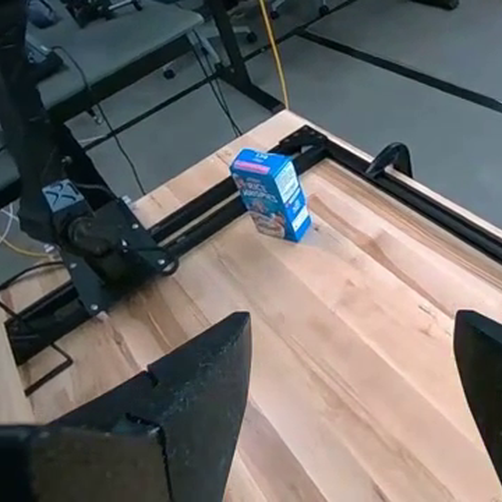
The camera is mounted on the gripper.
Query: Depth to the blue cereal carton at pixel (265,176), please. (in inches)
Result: 22 in
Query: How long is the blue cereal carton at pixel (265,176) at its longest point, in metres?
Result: 0.13 m
